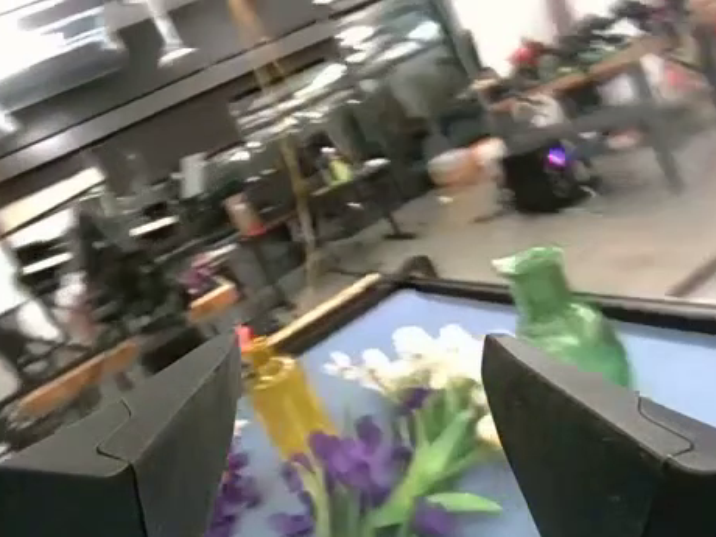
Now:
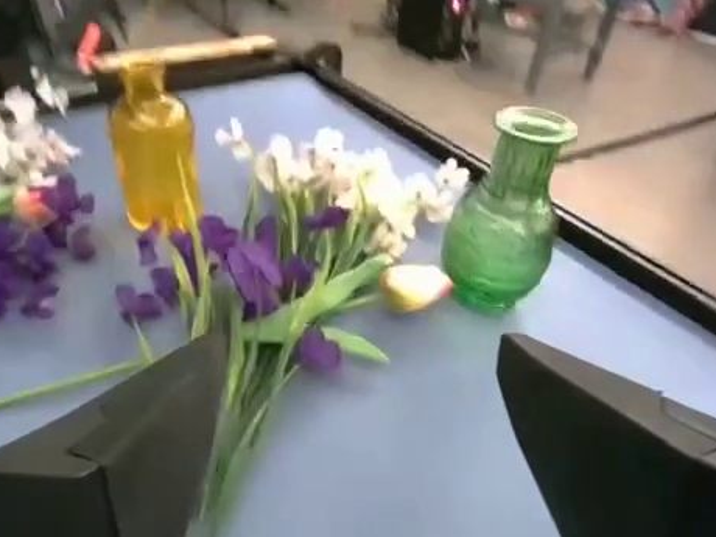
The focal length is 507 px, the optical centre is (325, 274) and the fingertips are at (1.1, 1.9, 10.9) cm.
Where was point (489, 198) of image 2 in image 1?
[530, 327]
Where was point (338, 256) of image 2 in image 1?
[441, 428]
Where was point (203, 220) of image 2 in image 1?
[311, 438]
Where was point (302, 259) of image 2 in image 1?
[406, 442]
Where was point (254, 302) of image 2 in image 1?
[365, 493]
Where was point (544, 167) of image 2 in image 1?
[558, 284]
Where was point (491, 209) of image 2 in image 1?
[536, 335]
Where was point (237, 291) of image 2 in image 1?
[351, 488]
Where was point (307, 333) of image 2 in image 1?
[418, 506]
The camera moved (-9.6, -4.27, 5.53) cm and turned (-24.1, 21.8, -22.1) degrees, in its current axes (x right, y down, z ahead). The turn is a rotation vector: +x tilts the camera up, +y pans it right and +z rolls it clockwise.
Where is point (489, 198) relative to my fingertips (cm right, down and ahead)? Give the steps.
In image 1: (530, 327)
Lens distortion: small
Corrected for the turn = (530, 327) rotated by (24.1, -21.8, 22.1) degrees = (339, 150)
Shift in x = 339 - 489 = -150 px
Pixels from centre = 339 - 325 = 14 px
Depth = (focal length · move right - pixels from centre · move ahead) / shift = (507 · (-9.6) - 14 · 5.53) / (-150) = (-4867.2 - 77.42) / (-150) = -4944.62 / (-150) = 33.0 cm
Right of the camera = (x - centre x) · depth / focal length = (489 - 325) · 33.0 / 507 = 10.7 cm
Down from the camera = (y - centre y) · depth / focal length = (198 - 274) · 33.0 / 507 = -4.9 cm
Offset = (right, down, depth) - fingertips = (10.7, -4.9, 33.0) - (1.1, 1.9, 10.9) = (9.6, -6.8, 22.1) cm
Would the fingertips close on that exact spot? no
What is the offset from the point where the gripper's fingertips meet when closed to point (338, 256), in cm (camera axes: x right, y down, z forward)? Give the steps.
In image 1: (441, 428)
Lens distortion: small
Corrected for the turn = (441, 428) rotated by (24.1, -21.8, 22.1) degrees = (223, 206)
Shift in x = 223 - 338 = -115 px
Pixels from centre = 223 - 325 = -102 px
Depth = (focal length · move right - pixels from centre · move ahead) / shift = (507 · (-9.6) - (-102) · 5.53) / (-115) = (-4867.2 - (-564.06)) / (-115) = -4303.14 / (-115) = 37.4 cm
Right of the camera = (x - centre x) · depth / focal length = (338 - 325) · 37.4 / 507 = 1.0 cm
Down from the camera = (y - centre y) · depth / focal length = (256 - 274) · 37.4 / 507 = -1.3 cm
Offset = (right, down, depth) - fingertips = (1.0, -1.3, 37.4) - (1.1, 1.9, 10.9) = (-0.1, -3.2, 26.5) cm
Would the fingertips close on that exact spot? no
